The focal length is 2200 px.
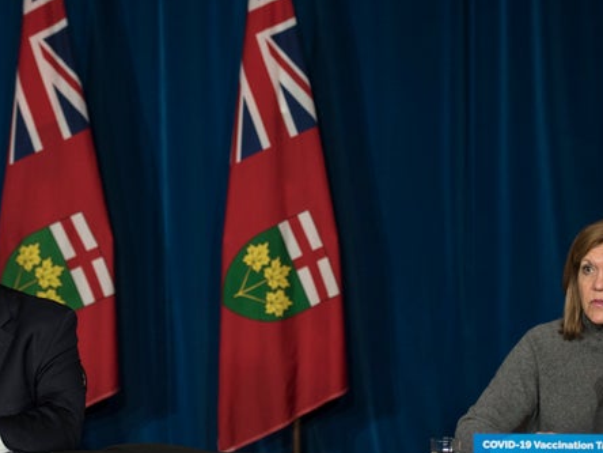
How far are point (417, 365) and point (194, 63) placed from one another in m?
1.74

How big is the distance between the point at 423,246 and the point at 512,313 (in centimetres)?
51

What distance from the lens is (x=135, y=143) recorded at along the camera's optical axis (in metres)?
10.3

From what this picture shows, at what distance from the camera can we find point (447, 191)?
33.3 feet

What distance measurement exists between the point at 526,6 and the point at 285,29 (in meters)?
1.28

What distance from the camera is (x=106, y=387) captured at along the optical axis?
9.43 m

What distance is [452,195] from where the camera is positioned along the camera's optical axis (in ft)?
33.3

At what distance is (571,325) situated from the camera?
6092mm

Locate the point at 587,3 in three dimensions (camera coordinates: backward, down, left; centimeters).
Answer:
(-1001, -101, -129)

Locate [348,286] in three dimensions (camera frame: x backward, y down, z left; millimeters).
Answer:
(-10211, 277, -217)

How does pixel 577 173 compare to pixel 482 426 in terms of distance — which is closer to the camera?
pixel 482 426

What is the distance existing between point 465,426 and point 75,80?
13.5ft

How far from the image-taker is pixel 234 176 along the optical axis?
30.9 ft

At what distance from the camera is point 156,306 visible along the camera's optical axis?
10324mm

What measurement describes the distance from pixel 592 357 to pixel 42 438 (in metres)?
1.53

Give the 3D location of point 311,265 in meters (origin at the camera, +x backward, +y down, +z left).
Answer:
(-9.46, 0.17, -0.04)

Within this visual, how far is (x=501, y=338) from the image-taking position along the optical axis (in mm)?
10080

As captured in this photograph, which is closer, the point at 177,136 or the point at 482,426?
the point at 482,426

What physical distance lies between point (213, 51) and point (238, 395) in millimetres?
1712

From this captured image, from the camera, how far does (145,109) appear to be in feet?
33.7

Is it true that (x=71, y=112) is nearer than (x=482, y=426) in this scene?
No
